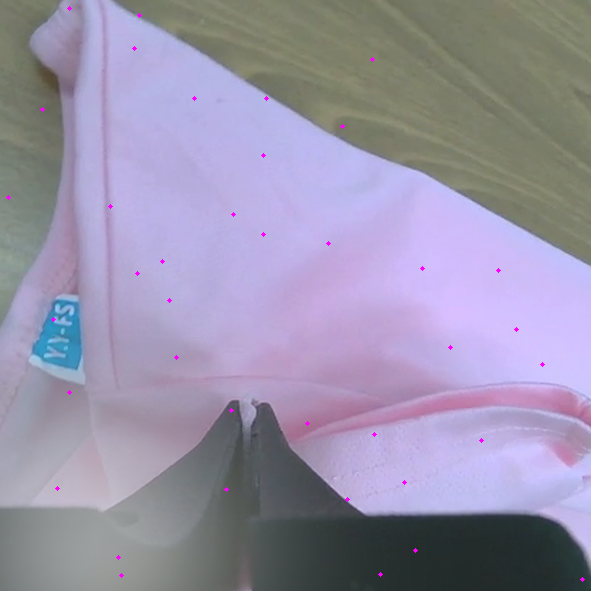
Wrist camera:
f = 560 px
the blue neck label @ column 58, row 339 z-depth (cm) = 16
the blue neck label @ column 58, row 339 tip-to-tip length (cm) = 2
